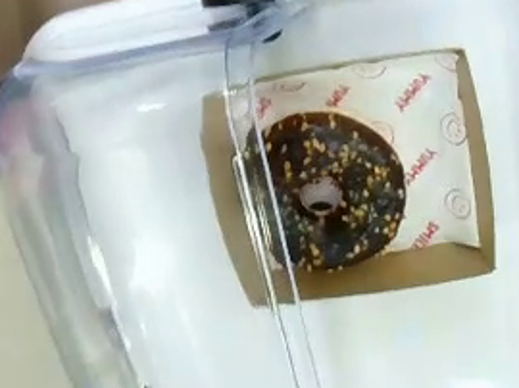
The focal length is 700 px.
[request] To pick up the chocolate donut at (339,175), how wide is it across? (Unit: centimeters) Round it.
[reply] About 7cm.
